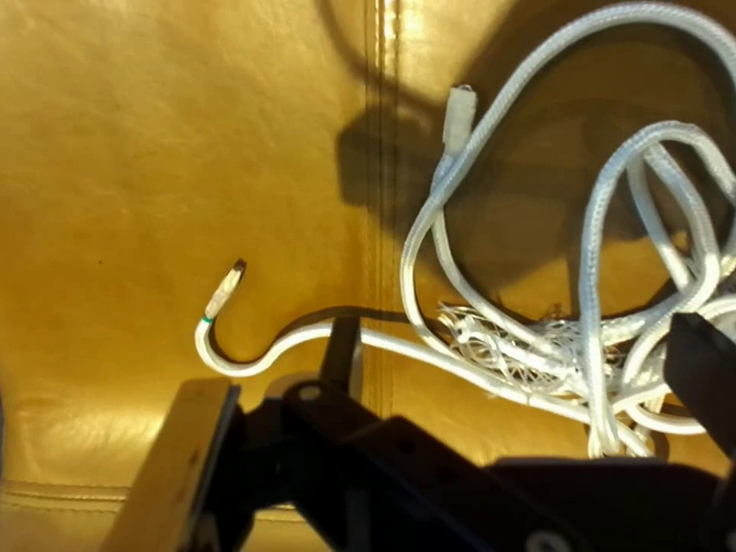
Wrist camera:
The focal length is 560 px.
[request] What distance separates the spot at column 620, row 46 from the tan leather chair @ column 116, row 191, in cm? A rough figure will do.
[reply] around 21 centimeters
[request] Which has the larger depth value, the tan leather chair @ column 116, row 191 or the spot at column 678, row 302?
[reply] the tan leather chair @ column 116, row 191
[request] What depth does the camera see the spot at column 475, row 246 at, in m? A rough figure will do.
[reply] around 0.23 meters
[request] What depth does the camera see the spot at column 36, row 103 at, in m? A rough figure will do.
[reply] around 0.24 meters
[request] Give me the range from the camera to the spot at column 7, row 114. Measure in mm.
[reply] around 243 millimeters
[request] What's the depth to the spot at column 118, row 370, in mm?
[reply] around 305 millimeters
